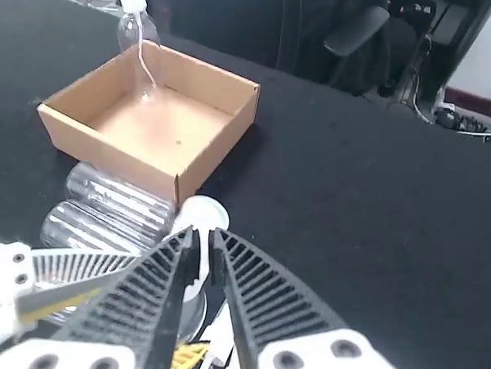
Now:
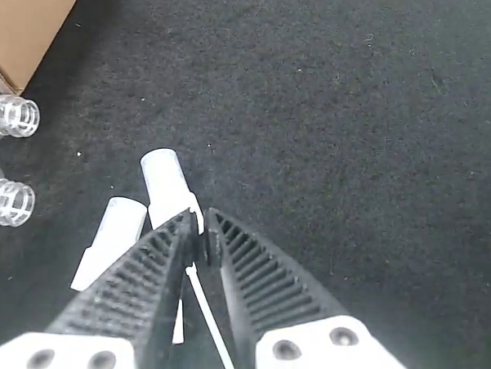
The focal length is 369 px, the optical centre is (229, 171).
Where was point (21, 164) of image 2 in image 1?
hidden
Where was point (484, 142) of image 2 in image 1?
[468, 316]
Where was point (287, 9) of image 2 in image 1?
[351, 189]
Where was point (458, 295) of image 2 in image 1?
out of view
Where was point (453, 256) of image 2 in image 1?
out of view
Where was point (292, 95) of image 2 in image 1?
[345, 249]
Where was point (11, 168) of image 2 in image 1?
hidden
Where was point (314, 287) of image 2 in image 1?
on the gripper
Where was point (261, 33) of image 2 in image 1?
[331, 201]
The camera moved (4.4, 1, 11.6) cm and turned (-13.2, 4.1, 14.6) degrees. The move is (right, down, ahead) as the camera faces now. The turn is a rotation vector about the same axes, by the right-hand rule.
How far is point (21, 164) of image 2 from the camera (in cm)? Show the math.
Same point in image 1: hidden, so can't triangulate
Depth by eye ≈ 18.4 cm
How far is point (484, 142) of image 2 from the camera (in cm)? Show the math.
Same point in image 1: (468, 316)
Lens distortion: small
Corrected for the turn = (468, 316) rotated by (13.2, -4.1, -14.6) degrees = (439, 166)
Parallax in x = 439 - 484 = -45 px
Pixels from centre = 439 - 229 = 210 px
Depth = (focal length · move right - pixels from centre · move ahead) / parallax = (369 · 4.4 - 210 · 11.6) / (-45) = (1623.6 - 2436) / (-45) = -812.4 / (-45) = 18.1 cm
